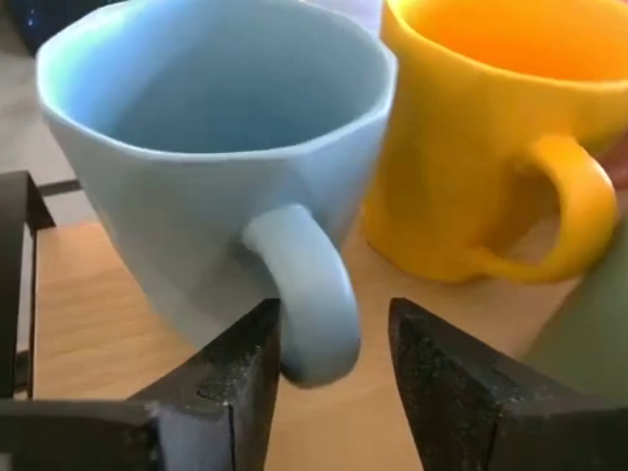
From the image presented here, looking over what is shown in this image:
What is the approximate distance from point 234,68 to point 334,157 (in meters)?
0.067

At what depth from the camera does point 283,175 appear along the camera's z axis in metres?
0.084

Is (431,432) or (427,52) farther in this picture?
(427,52)

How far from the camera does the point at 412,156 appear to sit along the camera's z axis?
0.139 m

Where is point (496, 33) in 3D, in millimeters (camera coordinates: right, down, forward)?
(69, -76, 163)

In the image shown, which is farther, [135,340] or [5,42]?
[5,42]

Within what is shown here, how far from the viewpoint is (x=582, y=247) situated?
0.345 feet

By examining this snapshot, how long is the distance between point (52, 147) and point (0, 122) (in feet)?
1.033

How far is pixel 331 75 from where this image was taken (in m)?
0.125

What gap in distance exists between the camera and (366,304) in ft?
0.581

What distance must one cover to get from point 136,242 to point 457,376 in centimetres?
7.5

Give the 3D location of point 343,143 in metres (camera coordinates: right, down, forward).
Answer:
(0.006, -0.019, 0.088)

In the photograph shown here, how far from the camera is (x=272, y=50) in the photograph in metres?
0.131

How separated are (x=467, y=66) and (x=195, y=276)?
3.44 inches

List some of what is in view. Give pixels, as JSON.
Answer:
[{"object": "light blue mug", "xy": [199, 144]}]

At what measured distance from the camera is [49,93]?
9.0cm

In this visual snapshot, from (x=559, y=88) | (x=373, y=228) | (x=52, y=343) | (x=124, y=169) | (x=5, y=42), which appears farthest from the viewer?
(x=5, y=42)

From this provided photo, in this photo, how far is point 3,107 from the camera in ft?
5.858
